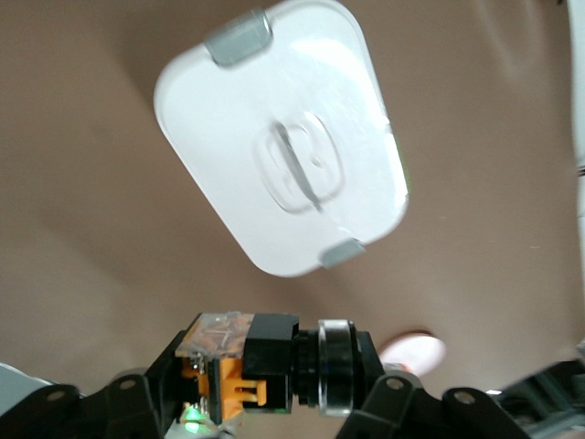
what depth is the orange switch at column 230, row 388 at
Roughly is fine.
12 cm

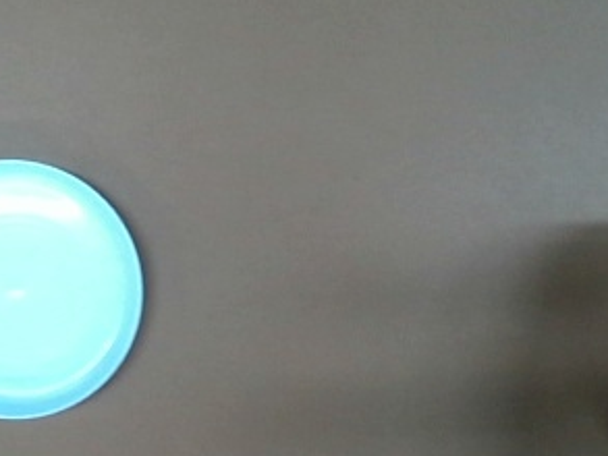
what depth is the spot at column 314, row 102 at
Roughly is fine.
60 cm

